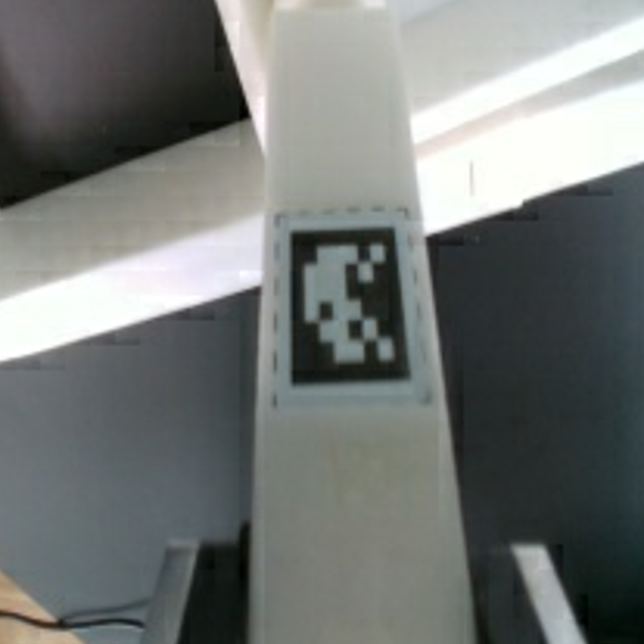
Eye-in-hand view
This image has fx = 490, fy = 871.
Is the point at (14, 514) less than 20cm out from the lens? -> no
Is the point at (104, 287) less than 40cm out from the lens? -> yes
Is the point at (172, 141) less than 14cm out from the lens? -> no
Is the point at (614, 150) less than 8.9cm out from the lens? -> no
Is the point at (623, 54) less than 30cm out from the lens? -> yes
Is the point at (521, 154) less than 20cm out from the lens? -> yes
